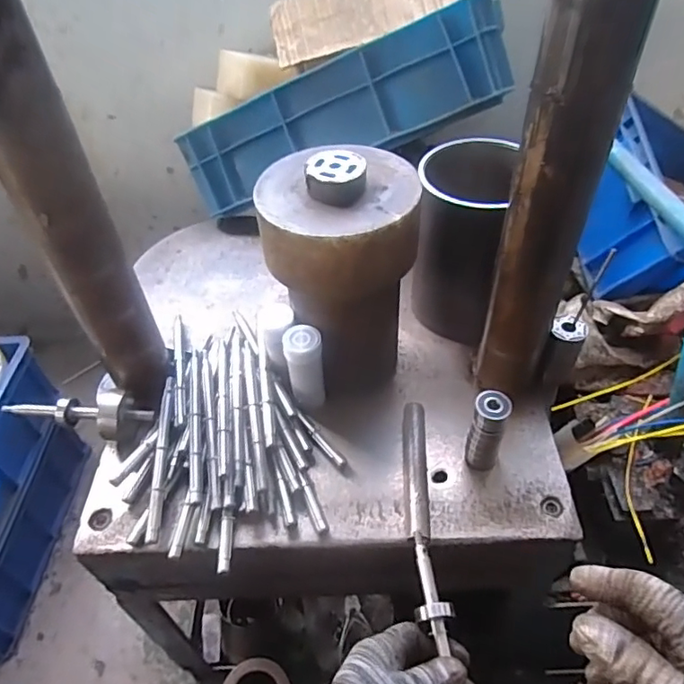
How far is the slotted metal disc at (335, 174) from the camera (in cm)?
48.6
